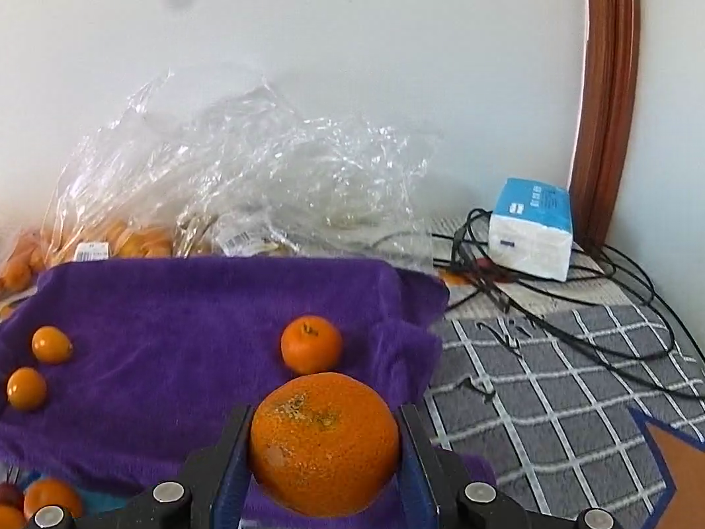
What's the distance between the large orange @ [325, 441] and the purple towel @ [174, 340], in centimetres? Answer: It's about 25.1 cm.
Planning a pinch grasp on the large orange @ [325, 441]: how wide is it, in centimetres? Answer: Probably around 3.8 cm.
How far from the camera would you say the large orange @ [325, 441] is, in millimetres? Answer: It's about 93 mm away.
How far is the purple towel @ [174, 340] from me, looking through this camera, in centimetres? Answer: It's 31.2 cm away.
